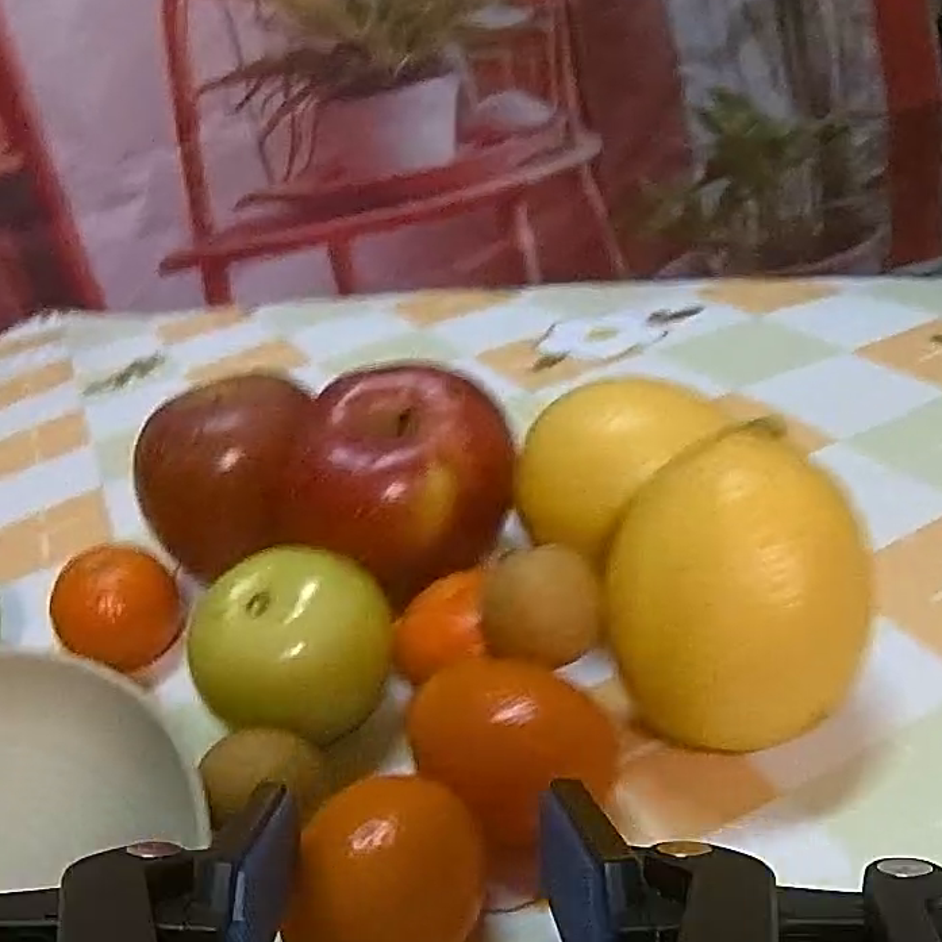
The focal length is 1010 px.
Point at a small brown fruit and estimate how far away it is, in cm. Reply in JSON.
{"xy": [541, 595], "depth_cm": 19.2}
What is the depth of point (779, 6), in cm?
93.1
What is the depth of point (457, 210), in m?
0.95
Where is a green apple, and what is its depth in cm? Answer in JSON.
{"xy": [285, 645], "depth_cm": 21.2}
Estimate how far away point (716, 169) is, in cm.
100.6
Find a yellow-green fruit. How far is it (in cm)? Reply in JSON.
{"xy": [735, 577], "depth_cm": 17.3}
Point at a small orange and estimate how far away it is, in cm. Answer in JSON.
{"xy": [391, 864], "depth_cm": 13.3}
